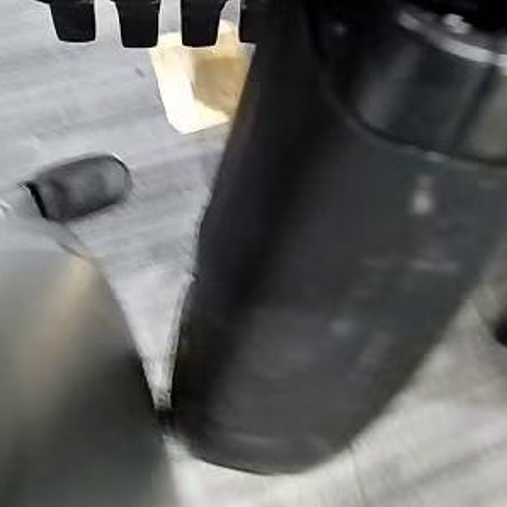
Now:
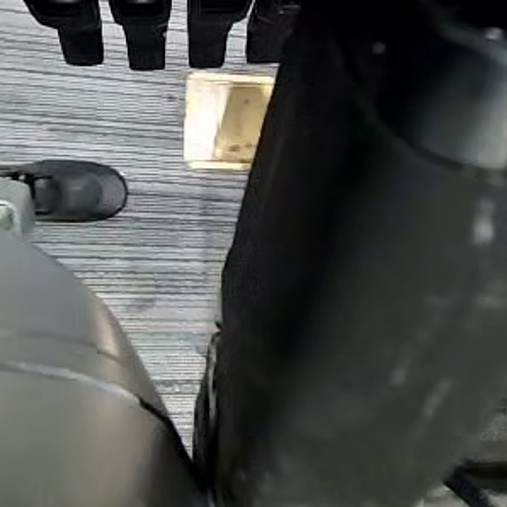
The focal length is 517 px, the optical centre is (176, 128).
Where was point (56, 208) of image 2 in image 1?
[66, 209]
